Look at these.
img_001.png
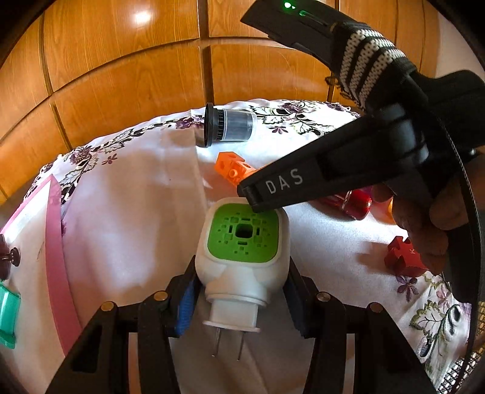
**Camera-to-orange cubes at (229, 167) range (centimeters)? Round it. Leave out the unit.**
17

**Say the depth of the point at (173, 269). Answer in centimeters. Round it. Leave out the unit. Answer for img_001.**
12

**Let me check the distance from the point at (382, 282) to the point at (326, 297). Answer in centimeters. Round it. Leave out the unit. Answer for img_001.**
8

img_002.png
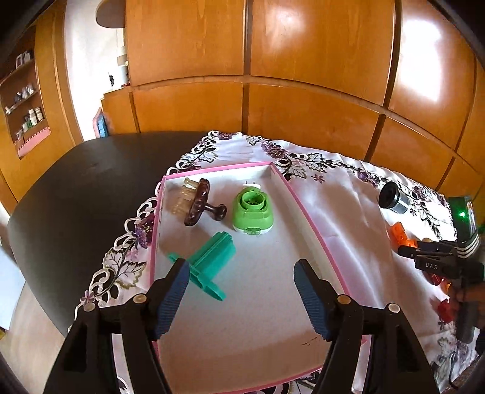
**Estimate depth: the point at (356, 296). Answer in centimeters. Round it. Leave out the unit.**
18

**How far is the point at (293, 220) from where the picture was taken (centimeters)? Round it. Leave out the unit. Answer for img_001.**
15

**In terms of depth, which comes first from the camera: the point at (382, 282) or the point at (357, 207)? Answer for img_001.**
point at (382, 282)

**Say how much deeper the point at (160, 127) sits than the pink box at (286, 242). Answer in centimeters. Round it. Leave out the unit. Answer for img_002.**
31

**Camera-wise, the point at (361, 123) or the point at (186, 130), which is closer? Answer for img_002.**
point at (361, 123)

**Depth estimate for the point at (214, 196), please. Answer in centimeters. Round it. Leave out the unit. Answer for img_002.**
29

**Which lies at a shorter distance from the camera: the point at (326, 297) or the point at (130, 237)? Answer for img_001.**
point at (326, 297)

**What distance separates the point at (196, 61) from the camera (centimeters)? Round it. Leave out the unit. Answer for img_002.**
37

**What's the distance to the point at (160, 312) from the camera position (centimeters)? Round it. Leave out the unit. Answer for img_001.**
6

